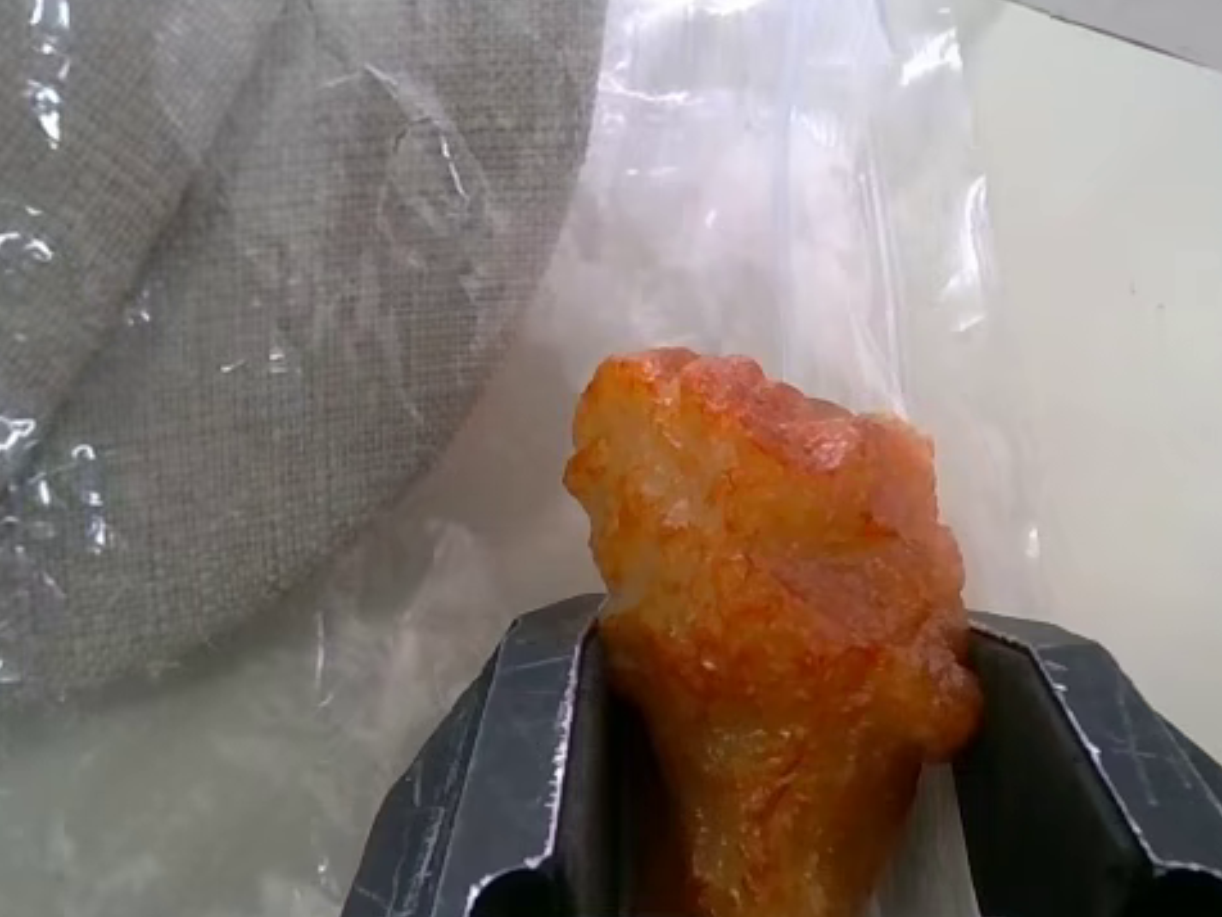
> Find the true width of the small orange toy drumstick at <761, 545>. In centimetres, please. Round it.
about 3 centimetres
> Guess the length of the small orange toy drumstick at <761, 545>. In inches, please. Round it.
about 2 inches
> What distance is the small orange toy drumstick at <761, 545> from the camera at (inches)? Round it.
about 3 inches
